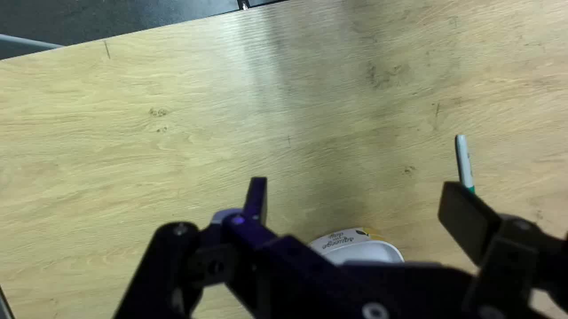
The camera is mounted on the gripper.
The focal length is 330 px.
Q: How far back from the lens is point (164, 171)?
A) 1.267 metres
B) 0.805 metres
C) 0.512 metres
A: C
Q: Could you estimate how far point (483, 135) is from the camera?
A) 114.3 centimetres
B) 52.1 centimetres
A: B
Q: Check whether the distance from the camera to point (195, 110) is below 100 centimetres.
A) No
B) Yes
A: B
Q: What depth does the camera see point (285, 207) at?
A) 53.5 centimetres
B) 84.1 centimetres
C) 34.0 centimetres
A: A
